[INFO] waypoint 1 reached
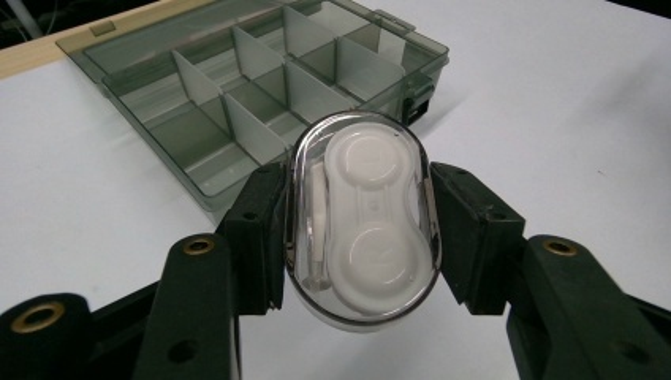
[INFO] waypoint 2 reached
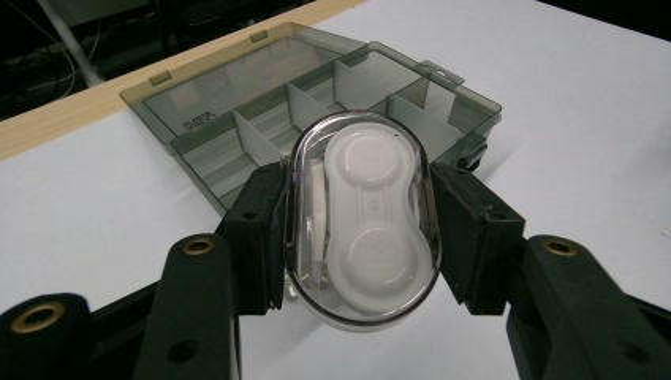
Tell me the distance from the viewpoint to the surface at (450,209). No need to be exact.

around 9 cm

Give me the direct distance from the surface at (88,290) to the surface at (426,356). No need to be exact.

around 20 cm

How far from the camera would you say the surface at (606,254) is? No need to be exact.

around 22 cm

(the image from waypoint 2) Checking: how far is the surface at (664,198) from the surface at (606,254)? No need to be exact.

around 8 cm

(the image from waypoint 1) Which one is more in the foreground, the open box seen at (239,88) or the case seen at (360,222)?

the case

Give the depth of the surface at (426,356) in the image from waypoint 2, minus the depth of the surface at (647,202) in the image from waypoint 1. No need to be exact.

-4 cm

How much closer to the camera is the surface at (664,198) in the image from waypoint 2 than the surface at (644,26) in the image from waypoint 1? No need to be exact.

12 cm

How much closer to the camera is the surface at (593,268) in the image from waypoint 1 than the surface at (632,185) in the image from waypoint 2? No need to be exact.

19 cm

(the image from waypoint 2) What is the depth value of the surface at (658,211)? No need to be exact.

around 24 cm

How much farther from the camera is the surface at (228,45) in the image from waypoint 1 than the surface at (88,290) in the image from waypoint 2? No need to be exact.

6 cm

